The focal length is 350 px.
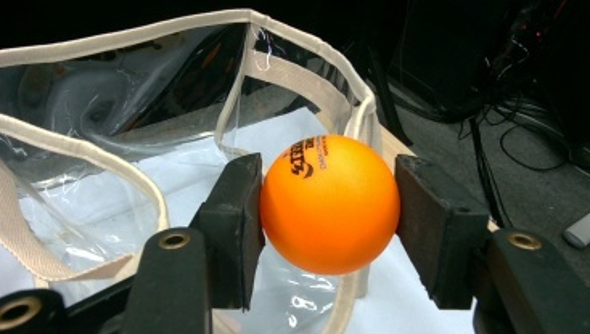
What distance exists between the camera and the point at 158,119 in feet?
1.070

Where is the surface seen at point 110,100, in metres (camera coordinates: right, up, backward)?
(-0.148, 0.053, -0.279)

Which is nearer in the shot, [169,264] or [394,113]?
[169,264]

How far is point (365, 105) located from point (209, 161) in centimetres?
28.1

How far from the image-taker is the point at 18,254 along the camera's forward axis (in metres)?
0.186

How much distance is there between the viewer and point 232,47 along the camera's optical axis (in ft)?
1.067

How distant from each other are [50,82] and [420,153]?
1.367 metres

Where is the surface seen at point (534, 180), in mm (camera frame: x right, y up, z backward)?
(934, -54, -1339)

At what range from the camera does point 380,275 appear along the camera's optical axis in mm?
344

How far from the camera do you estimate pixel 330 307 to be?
320 millimetres

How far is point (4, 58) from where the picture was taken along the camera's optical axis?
207 millimetres

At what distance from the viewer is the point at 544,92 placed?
159.2 cm

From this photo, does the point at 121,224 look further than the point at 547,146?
No

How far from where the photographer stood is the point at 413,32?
4.806 ft

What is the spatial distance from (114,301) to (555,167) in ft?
5.629

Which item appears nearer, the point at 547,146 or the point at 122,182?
the point at 122,182

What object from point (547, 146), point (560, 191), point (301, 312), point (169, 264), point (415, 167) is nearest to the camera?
point (169, 264)

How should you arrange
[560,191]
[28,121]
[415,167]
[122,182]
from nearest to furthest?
[415,167]
[28,121]
[122,182]
[560,191]

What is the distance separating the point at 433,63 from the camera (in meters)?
1.491

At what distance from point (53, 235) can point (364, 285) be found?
30.7 centimetres

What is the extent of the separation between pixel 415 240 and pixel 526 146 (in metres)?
1.696

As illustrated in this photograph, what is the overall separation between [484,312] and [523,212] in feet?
4.590

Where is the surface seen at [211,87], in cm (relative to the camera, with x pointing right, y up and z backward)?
(-8.1, 7.8, -34.1)
